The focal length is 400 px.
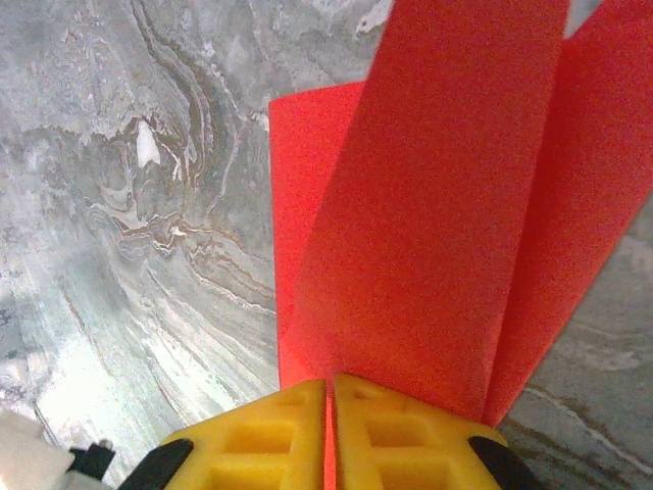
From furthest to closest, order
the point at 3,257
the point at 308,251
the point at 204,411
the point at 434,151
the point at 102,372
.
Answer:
the point at 3,257, the point at 102,372, the point at 204,411, the point at 308,251, the point at 434,151

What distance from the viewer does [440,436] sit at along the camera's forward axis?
6.4 centimetres

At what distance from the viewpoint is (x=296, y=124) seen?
0.089 metres

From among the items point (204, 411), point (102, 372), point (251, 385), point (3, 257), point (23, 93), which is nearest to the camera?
point (251, 385)

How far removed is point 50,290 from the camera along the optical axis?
13.81 inches

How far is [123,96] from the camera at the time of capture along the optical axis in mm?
162

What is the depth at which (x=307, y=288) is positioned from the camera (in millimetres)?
92

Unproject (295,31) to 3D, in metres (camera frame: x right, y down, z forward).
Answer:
(-0.007, -0.048, 0.088)

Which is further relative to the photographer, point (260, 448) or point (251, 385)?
point (251, 385)

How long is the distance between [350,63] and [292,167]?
0.026 m

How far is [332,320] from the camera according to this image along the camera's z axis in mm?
87

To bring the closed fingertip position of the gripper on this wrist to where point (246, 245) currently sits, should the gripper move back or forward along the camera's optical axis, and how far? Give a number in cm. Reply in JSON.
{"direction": "forward", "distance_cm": 2.2}

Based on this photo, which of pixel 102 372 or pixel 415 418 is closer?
pixel 415 418

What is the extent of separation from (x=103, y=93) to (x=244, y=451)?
0.567ft

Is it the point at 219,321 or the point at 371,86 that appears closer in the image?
the point at 371,86

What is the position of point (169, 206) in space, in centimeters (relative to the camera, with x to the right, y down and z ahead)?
(-5.9, -1.4, 14.8)

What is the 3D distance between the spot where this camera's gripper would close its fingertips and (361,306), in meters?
0.027

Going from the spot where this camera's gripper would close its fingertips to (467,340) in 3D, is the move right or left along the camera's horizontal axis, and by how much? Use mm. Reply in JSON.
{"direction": "right", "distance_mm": 22}

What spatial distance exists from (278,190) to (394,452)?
6.3 centimetres

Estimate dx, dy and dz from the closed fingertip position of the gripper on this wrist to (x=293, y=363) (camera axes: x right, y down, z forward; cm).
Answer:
(-1.0, -0.4, 1.2)

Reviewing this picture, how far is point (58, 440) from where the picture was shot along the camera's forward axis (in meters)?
0.476

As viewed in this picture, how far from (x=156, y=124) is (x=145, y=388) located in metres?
0.136

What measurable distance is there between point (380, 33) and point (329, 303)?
0.054m

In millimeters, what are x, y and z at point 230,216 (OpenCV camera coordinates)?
(-29, -9, 119)

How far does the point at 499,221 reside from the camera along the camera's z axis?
0.197 ft

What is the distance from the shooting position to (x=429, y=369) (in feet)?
0.237

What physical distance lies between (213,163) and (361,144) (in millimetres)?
63
